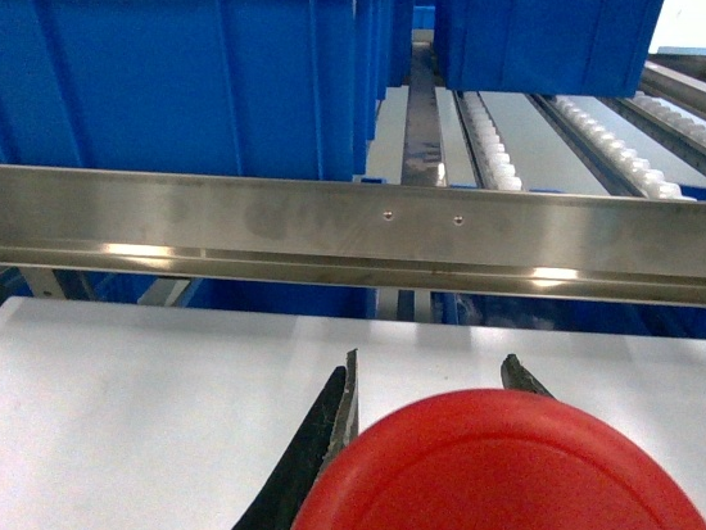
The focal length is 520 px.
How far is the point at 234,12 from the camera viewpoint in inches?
14.12

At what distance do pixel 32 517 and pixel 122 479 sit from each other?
6.3cm

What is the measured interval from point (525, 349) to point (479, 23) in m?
0.53

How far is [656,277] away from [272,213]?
1.019 ft

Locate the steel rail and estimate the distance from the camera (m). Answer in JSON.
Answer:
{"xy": [370, 229], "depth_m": 0.413}

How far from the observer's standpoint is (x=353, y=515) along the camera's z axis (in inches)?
3.10

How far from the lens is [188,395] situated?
474 millimetres

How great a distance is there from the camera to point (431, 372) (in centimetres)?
48.4

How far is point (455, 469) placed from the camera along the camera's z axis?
6.4cm

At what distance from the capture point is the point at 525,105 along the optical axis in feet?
2.69

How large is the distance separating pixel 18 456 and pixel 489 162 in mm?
501

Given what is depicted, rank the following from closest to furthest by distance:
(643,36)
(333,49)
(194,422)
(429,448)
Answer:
(429,448) → (333,49) → (194,422) → (643,36)

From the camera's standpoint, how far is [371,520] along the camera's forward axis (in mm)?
61

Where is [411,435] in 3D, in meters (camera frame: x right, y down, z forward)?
(0.008, 0.023, 0.068)

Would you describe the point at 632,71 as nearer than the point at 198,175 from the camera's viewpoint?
No

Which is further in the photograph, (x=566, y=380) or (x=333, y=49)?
(x=566, y=380)

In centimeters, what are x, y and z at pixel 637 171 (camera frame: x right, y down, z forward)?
(29.5, -9.8, 52.1)

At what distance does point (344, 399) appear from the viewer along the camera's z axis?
0.08 m

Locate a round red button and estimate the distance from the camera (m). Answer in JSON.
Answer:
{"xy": [498, 492], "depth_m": 0.067}
